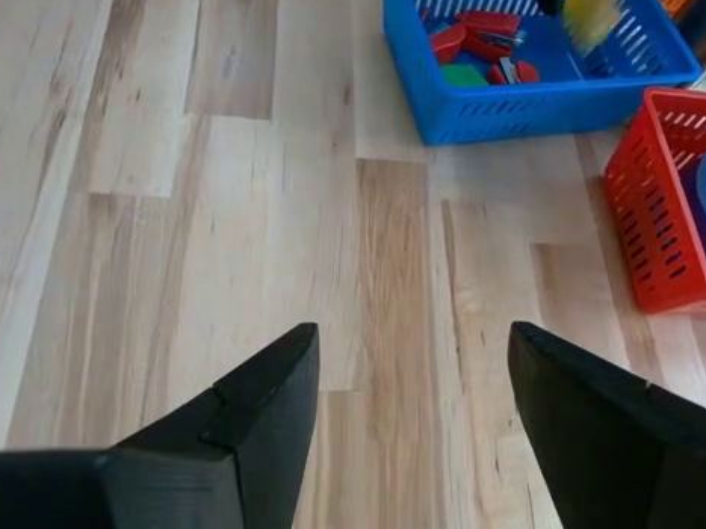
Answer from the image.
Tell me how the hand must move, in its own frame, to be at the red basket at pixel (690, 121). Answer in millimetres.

157 millimetres right / 33 millimetres up / 173 millimetres forward.

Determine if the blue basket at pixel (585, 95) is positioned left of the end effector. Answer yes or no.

No.

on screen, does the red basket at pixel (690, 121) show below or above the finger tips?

Above.

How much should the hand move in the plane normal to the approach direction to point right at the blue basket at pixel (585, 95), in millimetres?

97 millimetres right / 46 millimetres up.

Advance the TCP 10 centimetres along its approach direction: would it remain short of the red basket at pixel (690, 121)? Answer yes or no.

Yes.

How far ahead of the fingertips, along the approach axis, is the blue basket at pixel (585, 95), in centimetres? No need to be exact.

17 centimetres.

